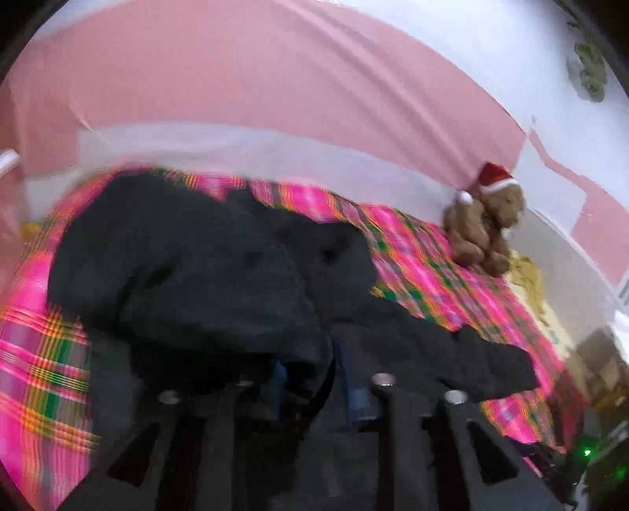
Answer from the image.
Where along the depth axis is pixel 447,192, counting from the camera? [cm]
81.1 cm

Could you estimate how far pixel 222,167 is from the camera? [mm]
609 mm

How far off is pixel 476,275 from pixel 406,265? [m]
0.374 m

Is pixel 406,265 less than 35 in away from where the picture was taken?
yes

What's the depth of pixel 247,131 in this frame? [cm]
55.9 cm

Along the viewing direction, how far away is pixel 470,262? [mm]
691 mm

